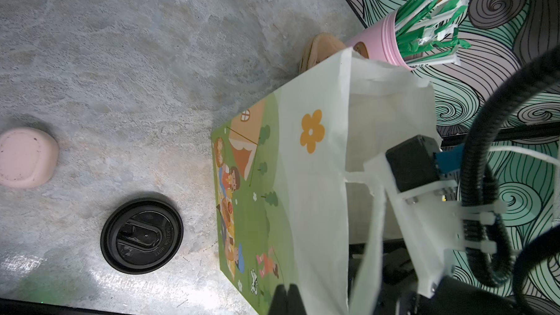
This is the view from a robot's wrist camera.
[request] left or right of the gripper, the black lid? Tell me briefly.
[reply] My answer: left.
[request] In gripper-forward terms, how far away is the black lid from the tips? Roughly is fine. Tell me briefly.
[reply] Approx. 14 cm.
